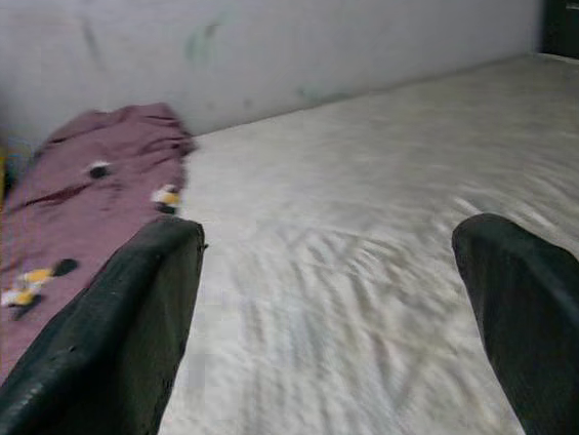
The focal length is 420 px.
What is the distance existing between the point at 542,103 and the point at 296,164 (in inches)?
25.12

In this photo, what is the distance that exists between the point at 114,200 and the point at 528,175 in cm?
87.5

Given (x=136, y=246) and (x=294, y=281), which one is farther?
(x=294, y=281)

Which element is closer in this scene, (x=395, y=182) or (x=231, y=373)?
(x=231, y=373)

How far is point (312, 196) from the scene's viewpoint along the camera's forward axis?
2.806ft

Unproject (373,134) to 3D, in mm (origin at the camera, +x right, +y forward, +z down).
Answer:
(216, 1063, -212)

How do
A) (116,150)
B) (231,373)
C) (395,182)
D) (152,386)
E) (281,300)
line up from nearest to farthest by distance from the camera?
(152,386)
(231,373)
(281,300)
(395,182)
(116,150)

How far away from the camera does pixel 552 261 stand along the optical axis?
0.073m

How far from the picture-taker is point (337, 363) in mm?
498

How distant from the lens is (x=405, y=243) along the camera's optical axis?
26.02 inches

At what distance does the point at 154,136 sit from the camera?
1187mm

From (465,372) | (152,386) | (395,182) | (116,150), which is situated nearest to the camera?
(152,386)

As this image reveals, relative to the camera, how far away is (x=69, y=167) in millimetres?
1116

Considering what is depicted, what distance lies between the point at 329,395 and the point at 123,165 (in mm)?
867

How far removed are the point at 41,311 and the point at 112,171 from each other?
480mm

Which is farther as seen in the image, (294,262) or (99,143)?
(99,143)

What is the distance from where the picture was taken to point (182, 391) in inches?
20.32

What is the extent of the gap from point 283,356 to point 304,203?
14.47 inches

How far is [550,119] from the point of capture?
93.5 centimetres

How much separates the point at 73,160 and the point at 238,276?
71.9 cm

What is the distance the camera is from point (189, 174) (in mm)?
1091

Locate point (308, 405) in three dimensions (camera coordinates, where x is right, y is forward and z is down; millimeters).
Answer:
(21, 462, 204)

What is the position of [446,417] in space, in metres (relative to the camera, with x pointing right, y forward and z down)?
(0.155, 0.416, 0.197)
